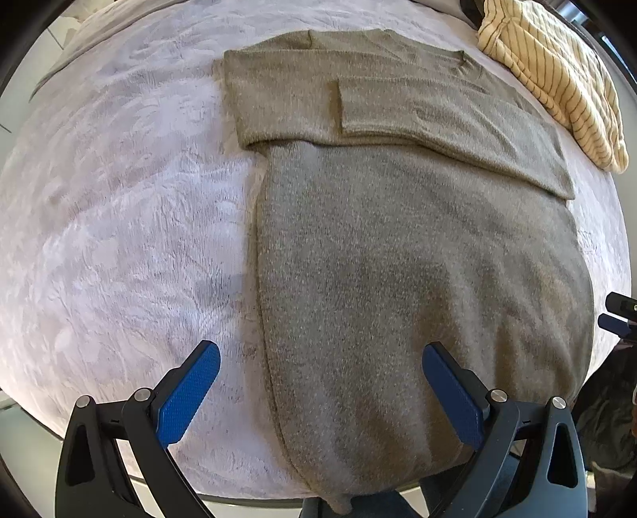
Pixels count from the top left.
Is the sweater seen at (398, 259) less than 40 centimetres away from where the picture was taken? yep
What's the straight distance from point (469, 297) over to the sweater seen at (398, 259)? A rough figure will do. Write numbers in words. seven centimetres
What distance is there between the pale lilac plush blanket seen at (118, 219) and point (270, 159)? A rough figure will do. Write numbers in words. fifteen centimetres
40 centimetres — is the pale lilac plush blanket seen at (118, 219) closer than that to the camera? yep
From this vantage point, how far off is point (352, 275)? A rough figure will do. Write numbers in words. eighteen centimetres
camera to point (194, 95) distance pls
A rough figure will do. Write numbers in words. eighteen centimetres
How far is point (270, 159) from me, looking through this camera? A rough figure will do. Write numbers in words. eighteen centimetres
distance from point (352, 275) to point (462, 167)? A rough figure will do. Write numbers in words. sixteen centimetres
